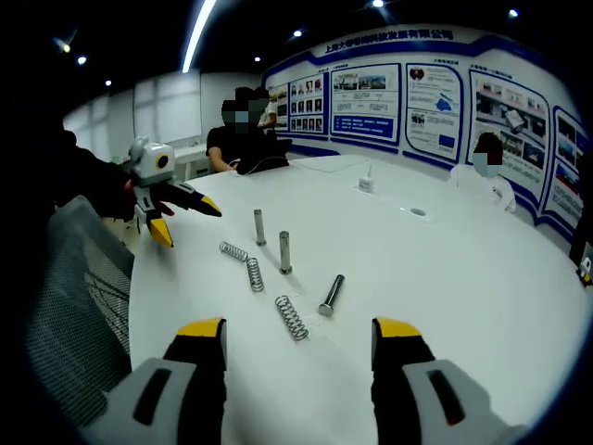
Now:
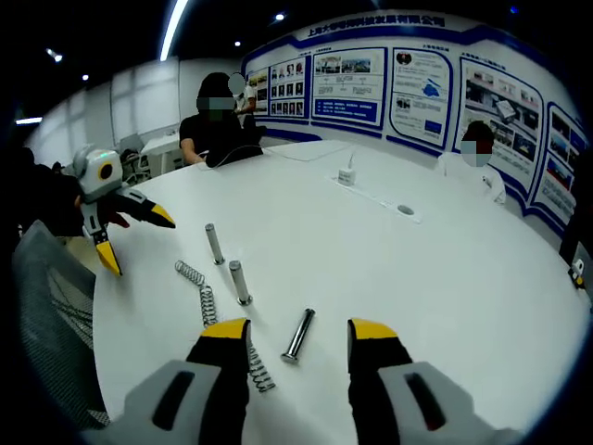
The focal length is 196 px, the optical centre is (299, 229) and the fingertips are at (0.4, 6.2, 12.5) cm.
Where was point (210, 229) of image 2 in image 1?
[258, 213]
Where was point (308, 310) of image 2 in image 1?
[340, 275]
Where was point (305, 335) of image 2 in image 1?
[337, 293]
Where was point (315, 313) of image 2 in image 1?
[345, 279]
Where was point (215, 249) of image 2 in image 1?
[259, 232]
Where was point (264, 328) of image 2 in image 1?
[302, 290]
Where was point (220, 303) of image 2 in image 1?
[263, 273]
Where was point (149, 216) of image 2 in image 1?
[197, 205]
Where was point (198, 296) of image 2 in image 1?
[244, 268]
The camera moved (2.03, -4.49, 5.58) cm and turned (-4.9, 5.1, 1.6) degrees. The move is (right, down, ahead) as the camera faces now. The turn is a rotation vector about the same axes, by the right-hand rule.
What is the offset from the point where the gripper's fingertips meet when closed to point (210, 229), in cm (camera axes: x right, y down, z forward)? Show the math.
In image 1: (258, 213)
Lens distortion: small
Corrected for the turn = (258, 213) rotated by (4.9, -5.1, -1.6) degrees = (238, 197)
Disparity in y = 197 - 229 = -32 px
Pixels from centre = 197 - 229 = -32 px
Depth = (focal length × move down - pixels from centre × move ahead) / disparity = (196 × (-4.49) - (-32) × 5.58) / (-32) = (-880.04 - (-178.56)) / (-32) = -701.48 / (-32) = 21.9 cm
Right of the camera ≈ -10.7 cm
Down from the camera ≈ 0.0 cm
Offset = (right, down, depth) - fingertips = (-10.7, 0.0, 21.9) - (0.4, 6.2, 12.5) = (-11.1, -6.2, 9.4) cm
Would the fingertips close on that exact spot? no
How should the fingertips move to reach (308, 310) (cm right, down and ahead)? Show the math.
In image 1: (340, 275)
Lens distortion: small
Corrected for the turn = (340, 275) rotated by (4.9, -5.1, -1.6) degrees = (323, 256)
Disparity in y = 256 - 310 = -54 px
Pixels from centre = 256 - 229 = 27 px
Depth = (focal length × move down - pixels from centre × move ahead) / disparity = (196 × (-4.49) - 27 × 5.58) / (-54) = (-880.04 - 150.66) / (-54) = -1030.7 / (-54) = 19.1 cm
Right of the camera ≈ 0.9 cm
Down from the camera ≈ 8.4 cm
Offset = (right, down, depth) - fingertips = (0.9, 8.4, 19.1) - (0.4, 6.2, 12.5) = (0.5, 2.2, 6.6) cm
Would the fingertips close on that exact spot? no
